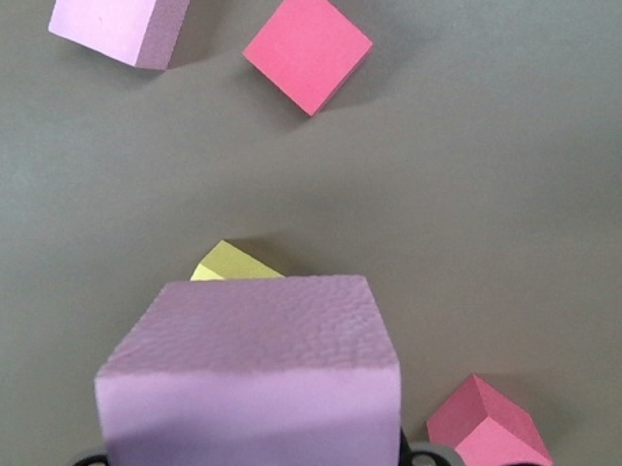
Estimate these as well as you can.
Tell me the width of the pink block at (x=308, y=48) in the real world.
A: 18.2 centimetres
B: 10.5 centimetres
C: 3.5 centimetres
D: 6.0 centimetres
D: 6.0 centimetres
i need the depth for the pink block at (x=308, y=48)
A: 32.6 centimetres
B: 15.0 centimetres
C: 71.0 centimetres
A: 32.6 centimetres
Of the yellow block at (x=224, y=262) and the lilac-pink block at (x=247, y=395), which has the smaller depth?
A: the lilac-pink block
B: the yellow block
A: the lilac-pink block
